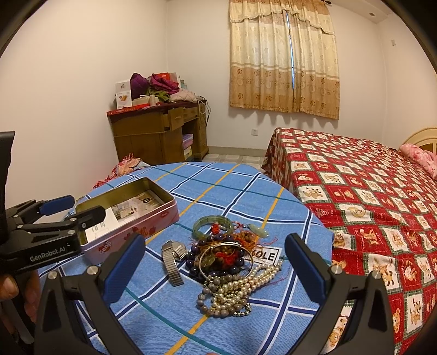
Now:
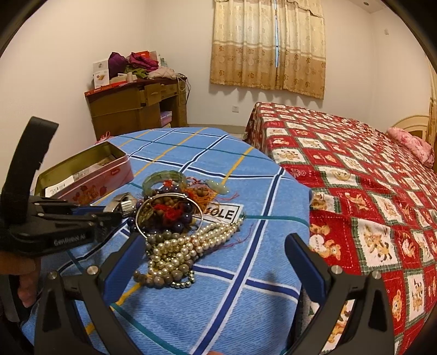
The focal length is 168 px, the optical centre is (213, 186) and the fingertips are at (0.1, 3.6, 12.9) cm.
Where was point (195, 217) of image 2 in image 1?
[245, 259]
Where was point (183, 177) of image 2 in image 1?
[229, 221]
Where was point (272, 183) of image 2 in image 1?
[304, 229]
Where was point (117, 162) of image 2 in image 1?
[166, 206]
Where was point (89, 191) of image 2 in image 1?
[140, 231]
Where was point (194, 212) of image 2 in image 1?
[244, 256]
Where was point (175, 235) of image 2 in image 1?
[234, 277]
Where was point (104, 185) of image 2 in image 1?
[154, 225]
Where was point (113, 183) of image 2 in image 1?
[162, 224]
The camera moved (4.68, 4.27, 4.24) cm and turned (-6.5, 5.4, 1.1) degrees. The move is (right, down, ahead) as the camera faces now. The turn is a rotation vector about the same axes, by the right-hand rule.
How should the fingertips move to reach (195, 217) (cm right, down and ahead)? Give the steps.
Same point in image 1: (245, 259)
Lens distortion: too large to triangulate
Depth ≈ 19.8 cm
Right of the camera = (x - centre x) × depth / focal length = (195 - 213) × 19.8 / 168 = -2.1 cm
Down from the camera = (y - centre y) × depth / focal length = (217 - 186) × 19.8 / 168 = 3.7 cm
From the fingertips = (right, down, depth) - fingertips = (-2.1, 3.7, 19.8) - (0.1, 3.6, 12.9) = (-2.2, 0.1, 6.9) cm
Is that point where the fingertips would close? no
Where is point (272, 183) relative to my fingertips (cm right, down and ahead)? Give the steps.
Same point in image 1: (304, 229)
Lens distortion: too large to triangulate
Depth ≈ 21.4 cm
Right of the camera ≈ 7.9 cm
Down from the camera ≈ -0.3 cm
From the fingertips = (right, down, depth) - fingertips = (7.9, -0.3, 21.4) - (0.1, 3.6, 12.9) = (7.8, -3.9, 8.5) cm
Is that point where the fingertips would close? no
